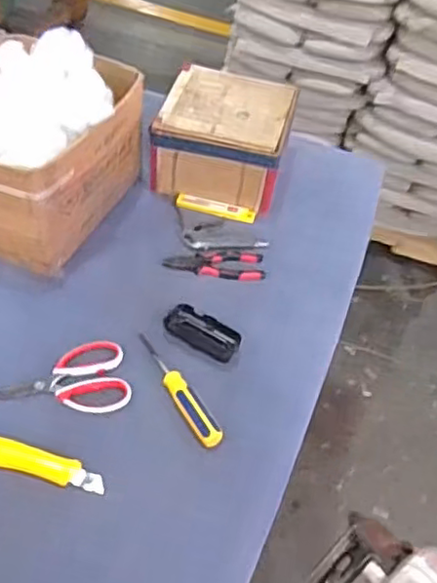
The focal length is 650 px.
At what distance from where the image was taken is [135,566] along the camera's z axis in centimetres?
71.0

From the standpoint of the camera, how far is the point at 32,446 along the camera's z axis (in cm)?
77.5

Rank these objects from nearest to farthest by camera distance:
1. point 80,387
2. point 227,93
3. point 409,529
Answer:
point 80,387, point 227,93, point 409,529

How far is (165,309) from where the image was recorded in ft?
3.121

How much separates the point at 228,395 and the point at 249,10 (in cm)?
136.5

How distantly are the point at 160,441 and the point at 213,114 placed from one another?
0.564m

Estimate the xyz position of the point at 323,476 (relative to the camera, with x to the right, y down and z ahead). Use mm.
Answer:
(268, 474, 1655)

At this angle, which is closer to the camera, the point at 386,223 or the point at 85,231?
the point at 85,231

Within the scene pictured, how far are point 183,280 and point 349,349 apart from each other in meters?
1.046

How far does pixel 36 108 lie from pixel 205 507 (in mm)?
605

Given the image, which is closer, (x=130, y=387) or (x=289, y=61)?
(x=130, y=387)

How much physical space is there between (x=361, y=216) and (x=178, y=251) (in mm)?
345

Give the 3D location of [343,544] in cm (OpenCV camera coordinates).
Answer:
(7.4, 14.9, 38.0)

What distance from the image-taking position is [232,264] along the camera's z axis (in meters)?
1.030

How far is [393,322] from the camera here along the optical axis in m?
1.916

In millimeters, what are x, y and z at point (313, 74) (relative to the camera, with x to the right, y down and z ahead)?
(272, -625, 1919)

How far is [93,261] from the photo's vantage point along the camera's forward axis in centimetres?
100.4

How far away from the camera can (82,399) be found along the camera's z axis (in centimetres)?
83.9

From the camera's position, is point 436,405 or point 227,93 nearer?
point 227,93

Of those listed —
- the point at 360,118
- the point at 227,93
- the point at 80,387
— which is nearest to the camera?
the point at 80,387

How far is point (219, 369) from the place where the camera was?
0.892 m

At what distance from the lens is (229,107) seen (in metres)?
1.112

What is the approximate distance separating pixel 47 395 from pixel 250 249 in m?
0.406
